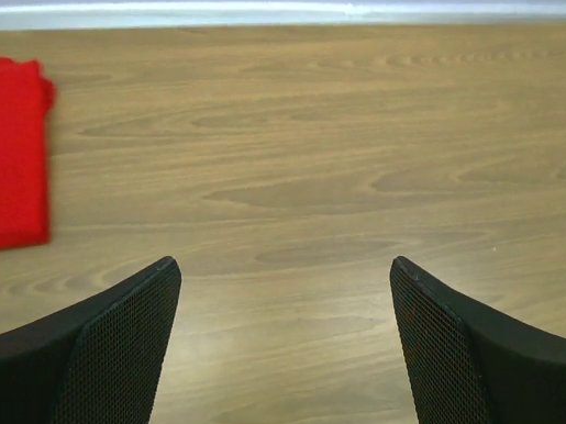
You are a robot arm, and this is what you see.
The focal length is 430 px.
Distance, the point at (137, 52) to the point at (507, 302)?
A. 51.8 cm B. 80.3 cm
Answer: A
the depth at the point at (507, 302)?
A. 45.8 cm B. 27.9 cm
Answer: A
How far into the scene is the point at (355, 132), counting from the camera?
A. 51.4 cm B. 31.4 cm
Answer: A
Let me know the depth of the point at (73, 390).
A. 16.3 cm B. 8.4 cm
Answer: B
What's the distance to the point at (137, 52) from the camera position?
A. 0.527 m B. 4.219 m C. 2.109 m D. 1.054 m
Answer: A
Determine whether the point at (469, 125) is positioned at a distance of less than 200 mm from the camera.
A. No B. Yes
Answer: A
